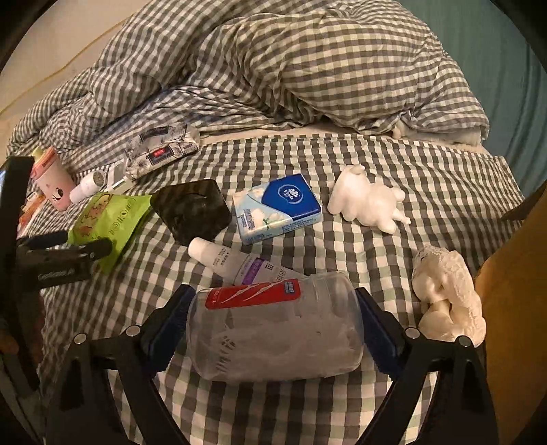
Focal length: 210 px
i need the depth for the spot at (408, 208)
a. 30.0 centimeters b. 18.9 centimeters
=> b
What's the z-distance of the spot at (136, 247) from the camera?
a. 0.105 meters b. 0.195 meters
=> b
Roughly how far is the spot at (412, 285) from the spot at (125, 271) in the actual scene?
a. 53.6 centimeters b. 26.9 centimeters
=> b
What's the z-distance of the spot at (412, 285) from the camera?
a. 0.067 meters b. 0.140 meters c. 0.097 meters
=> b
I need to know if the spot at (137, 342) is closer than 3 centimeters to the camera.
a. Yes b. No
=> b
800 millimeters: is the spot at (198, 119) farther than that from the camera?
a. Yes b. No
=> b
